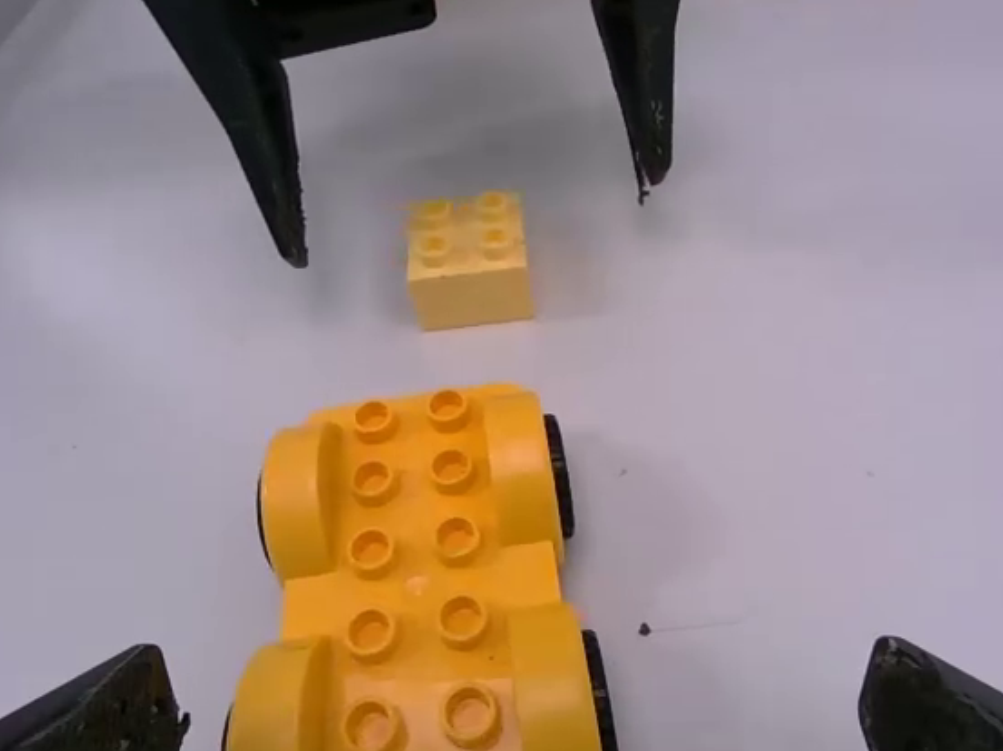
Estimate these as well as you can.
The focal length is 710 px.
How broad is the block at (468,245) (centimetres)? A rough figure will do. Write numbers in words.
three centimetres

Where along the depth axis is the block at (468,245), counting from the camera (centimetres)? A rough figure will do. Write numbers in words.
nineteen centimetres

